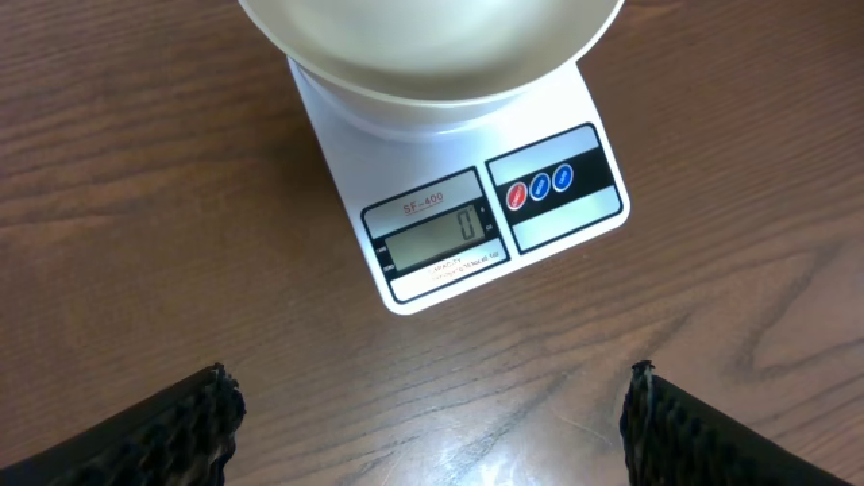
how far left or right do the fingers have to go to be in line with the display @ (451, 231)
0.4 inches to the right

Tell me the sideways distance I'd have to cover to line up with the small white rectangular digital scale @ (475, 200).
0.9 inches to the right

How far is the small white rectangular digital scale @ (475, 200) beyond where the jaws currently end, along the gripper axis?
about 6.1 inches

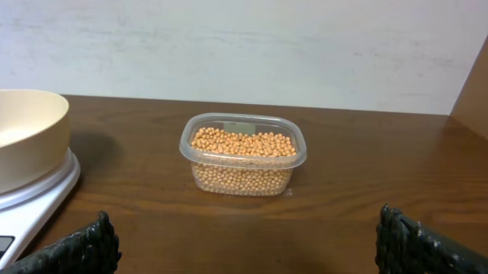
how far left or right do the fingers have to go to be in line with the bowl @ (26, 118)
11.3 inches to the left

Tell me the sideways distance I'd have to cover to line up with the scale @ (19, 210).
9.3 inches to the left

How far is the scale @ (19, 210) beyond where the jaws currently end, along the gripper axis?
about 5.9 inches

